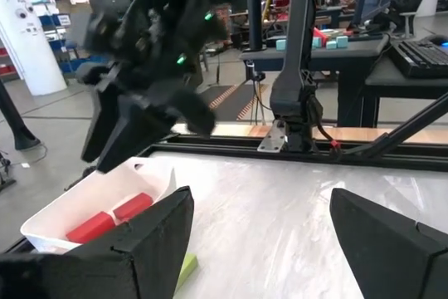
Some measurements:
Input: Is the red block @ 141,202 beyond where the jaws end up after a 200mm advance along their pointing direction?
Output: Yes
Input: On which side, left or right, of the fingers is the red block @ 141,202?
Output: From what I can see, left.
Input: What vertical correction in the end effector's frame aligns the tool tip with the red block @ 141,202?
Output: It's 187mm down in the gripper's frame.
